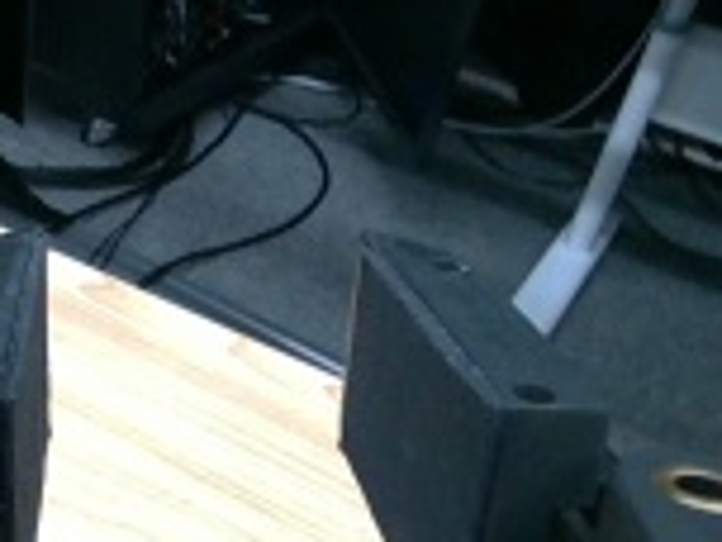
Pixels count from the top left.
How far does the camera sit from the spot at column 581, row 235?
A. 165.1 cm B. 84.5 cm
A
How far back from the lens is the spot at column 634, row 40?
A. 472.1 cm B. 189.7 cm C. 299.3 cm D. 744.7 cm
B
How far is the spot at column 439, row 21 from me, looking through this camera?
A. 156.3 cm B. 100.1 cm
A
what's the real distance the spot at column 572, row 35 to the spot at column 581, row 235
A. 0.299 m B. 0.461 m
B
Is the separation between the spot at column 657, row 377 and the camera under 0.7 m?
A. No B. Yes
A
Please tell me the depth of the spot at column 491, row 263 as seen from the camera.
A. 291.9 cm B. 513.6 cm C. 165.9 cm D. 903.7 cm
C
